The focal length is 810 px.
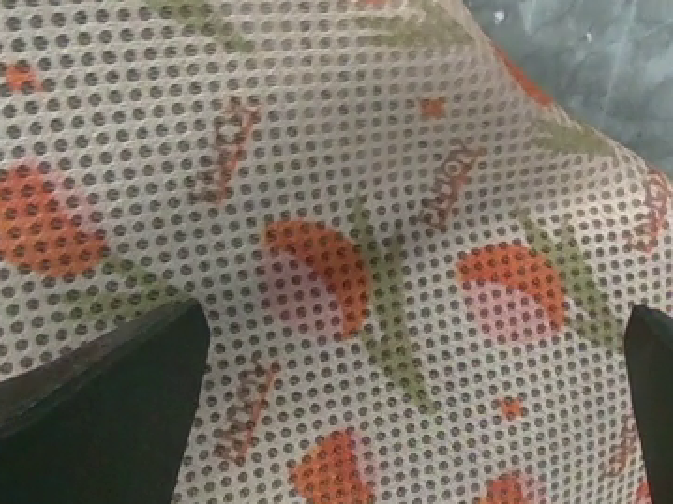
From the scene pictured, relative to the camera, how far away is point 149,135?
0.487 ft

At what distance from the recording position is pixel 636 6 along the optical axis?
203mm

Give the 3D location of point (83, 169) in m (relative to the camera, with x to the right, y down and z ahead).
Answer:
(-0.044, -0.015, 0.148)

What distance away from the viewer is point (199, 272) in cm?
16.1

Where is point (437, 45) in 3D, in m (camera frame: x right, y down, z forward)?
(0.020, -0.040, 0.153)

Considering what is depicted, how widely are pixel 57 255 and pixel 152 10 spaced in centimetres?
4.7

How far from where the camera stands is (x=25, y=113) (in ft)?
0.47

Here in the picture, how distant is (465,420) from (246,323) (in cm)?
5.3

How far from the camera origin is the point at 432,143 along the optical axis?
16.4 cm

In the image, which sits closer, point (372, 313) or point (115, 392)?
point (115, 392)

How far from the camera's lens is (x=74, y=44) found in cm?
13.9

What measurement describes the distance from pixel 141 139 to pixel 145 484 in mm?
59

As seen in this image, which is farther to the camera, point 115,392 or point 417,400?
point 417,400

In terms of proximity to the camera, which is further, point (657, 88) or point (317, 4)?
point (657, 88)

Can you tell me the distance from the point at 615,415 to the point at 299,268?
0.275ft

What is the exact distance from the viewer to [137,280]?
0.519ft

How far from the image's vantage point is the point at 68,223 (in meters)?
0.15

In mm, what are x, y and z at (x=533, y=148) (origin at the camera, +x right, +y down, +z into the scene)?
(43, -22, 172)

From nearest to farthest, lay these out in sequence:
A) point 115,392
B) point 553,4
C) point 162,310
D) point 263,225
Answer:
point 115,392 → point 162,310 → point 263,225 → point 553,4

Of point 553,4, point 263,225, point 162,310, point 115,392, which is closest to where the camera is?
point 115,392

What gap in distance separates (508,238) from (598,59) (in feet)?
0.21

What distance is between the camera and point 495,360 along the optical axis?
17.8 cm

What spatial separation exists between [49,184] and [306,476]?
0.08 metres
